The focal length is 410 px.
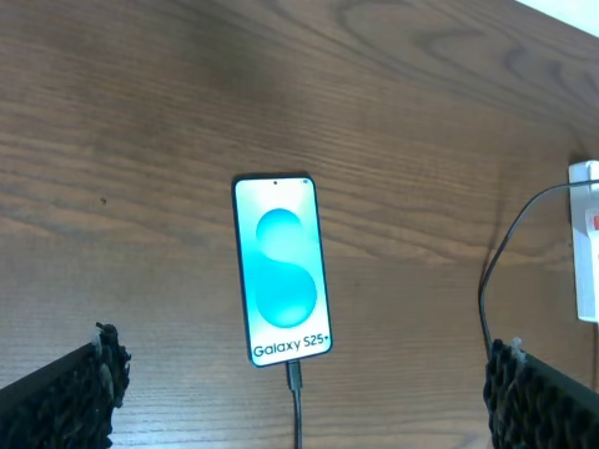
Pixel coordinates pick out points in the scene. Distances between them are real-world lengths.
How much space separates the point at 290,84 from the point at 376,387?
296 millimetres

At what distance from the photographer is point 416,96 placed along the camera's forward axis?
437mm

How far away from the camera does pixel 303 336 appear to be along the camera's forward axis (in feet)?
1.141

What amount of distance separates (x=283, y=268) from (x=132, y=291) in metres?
0.119

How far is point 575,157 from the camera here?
534 mm

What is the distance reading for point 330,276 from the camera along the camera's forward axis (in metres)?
0.373

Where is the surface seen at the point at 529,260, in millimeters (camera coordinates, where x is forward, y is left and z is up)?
(478, -276, -43)

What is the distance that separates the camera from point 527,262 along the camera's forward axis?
0.475 metres

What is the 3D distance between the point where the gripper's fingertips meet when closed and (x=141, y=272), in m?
0.249

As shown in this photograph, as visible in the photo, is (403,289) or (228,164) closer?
(228,164)

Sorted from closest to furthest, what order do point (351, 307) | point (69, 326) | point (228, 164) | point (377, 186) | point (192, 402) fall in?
point (69, 326) → point (192, 402) → point (228, 164) → point (351, 307) → point (377, 186)

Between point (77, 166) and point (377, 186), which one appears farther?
point (377, 186)

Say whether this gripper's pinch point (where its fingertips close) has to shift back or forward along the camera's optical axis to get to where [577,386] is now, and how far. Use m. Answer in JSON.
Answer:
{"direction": "back", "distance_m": 0.023}

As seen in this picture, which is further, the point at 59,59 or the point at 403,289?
the point at 403,289

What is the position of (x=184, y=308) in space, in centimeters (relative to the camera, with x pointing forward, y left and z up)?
(32.1, 9.1, -6.6)

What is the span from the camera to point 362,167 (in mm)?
400

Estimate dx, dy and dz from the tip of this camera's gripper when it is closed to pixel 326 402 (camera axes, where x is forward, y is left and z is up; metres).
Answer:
(0.263, -0.023, -0.124)

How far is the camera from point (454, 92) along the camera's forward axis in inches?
18.12

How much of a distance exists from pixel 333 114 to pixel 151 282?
0.742 feet

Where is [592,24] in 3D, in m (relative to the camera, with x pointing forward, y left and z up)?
(0.561, -0.416, 0.285)

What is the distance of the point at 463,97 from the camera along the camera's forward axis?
46.5cm

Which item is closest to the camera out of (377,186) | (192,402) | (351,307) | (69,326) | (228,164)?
(69,326)

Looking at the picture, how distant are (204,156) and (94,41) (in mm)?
120

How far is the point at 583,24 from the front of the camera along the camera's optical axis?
1.842 ft

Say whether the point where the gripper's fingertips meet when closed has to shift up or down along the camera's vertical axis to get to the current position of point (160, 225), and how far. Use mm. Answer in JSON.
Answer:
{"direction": "up", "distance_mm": 33}

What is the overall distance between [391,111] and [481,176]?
13.6 cm

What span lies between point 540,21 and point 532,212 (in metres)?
0.268
